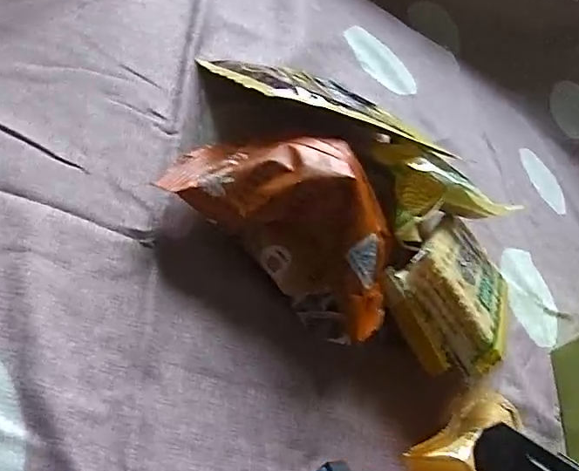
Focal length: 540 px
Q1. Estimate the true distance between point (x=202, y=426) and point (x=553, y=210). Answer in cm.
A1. approximately 39.9 cm

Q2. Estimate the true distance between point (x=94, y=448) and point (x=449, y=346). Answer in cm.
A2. approximately 13.5 cm

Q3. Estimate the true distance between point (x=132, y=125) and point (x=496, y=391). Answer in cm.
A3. approximately 21.1 cm

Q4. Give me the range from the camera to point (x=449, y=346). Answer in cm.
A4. approximately 19.8 cm

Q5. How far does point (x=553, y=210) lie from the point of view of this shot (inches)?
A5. approximately 17.3 in

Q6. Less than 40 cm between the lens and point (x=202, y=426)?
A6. yes

